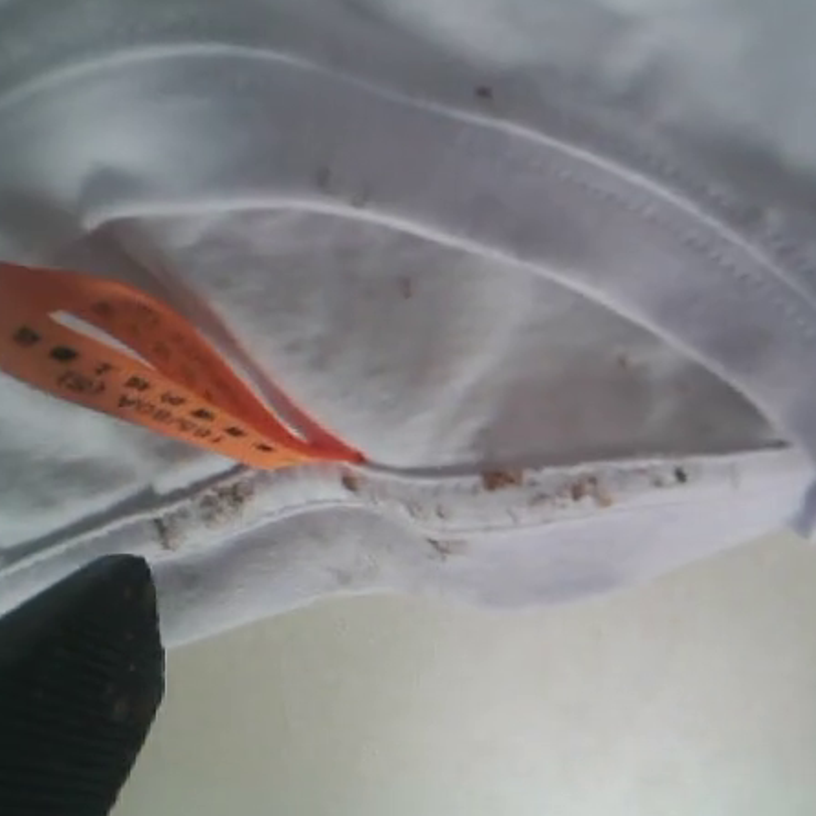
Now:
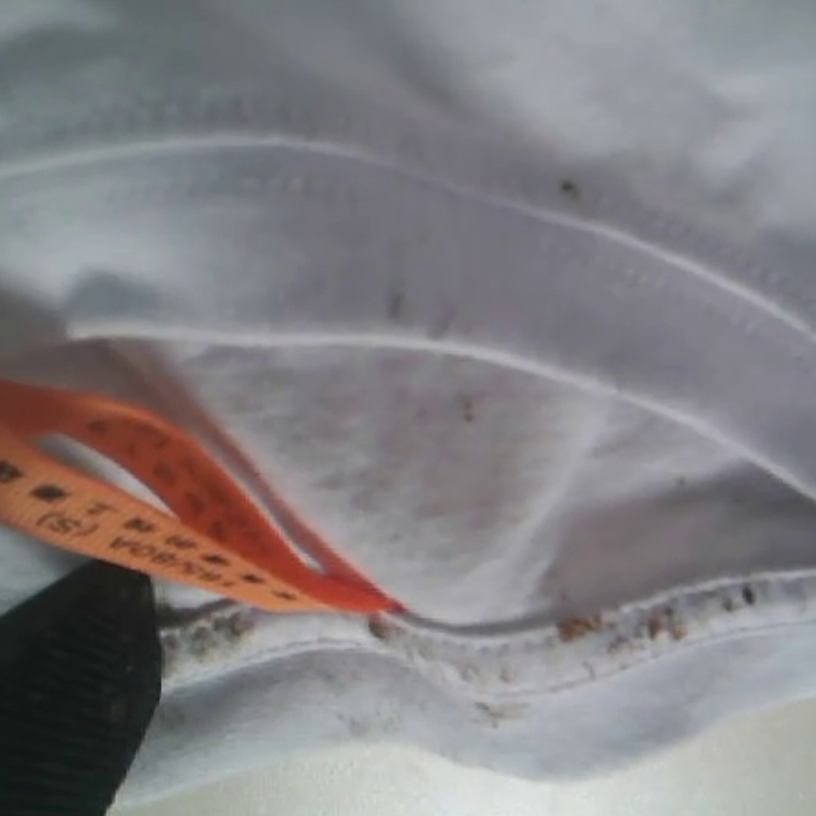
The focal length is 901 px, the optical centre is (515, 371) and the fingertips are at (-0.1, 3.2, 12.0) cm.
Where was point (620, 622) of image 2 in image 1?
[543, 482]
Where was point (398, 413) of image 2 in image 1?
[349, 290]
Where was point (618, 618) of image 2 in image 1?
[541, 478]
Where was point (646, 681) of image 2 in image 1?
[576, 536]
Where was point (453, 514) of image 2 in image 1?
[393, 373]
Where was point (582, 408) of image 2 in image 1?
[505, 287]
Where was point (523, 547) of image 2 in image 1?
[453, 404]
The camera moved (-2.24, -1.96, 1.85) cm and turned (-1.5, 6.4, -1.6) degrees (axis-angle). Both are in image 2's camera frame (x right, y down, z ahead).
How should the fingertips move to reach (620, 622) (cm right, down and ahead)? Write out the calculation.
Same point in image 1: (543, 482)
Lens distortion: small
Without the rotation = (543, 482) rotated by (1.5, -6.4, 1.6) degrees = (439, 458)
Shift in x = 439 - 620 = -181 px
Pixels from centre = 439 - 515 = -76 px
Depth = (focal length * move right - pixels from centre * move ahead) / shift = (901 * (-2.24) - (-76) * 1.85) / (-181) = (-2018.24 - (-140.6)) / (-181) = -1877.64 / (-181) = 10.4 cm
Right of the camera = (x - centre x) * depth / focal length = (620 - 515) * 10.4 / 901 = 1.2 cm
Down from the camera = (y - centre y) * depth / focal length = (622 - 371) * 10.4 / 901 = 2.9 cm
Offset = (right, down, depth) - fingertips = (1.2, 2.9, 10.4) - (-0.1, 3.2, 12.0) = (1.3, -0.3, -1.6) cm
Would closing now pinch that exact spot? yes
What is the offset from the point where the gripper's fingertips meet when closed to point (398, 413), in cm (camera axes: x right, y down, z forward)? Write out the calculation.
Same point in image 1: (349, 290)
Lens distortion: small
Without the rotation = (349, 290) rotated by (1.5, -6.4, 1.6) degrees = (244, 257)
Shift in y = 257 - 413 = -156 px
Pixels from centre = 257 - 371 = -114 px
Depth = (focal length * move down - pixels from centre * move ahead) / shift = (901 * (-1.96) - (-114) * 1.85) / (-156) = (-1765.96 - (-210.9)) / (-156) = -1555.06 / (-156) = 10.0 cm
Right of the camera = (x - centre x) * depth / focal length = (398 - 515) * 10.0 / 901 = -1.3 cm
Down from the camera = (y - centre y) * depth / focal length = (413 - 371) * 10.0 / 901 = 0.5 cm
Offset = (right, down, depth) - fingertips = (-1.3, 0.5, 10.0) - (-0.1, 3.2, 12.0) = (-1.2, -2.7, -2.0) cm
Would closing now pinch that exact spot? no
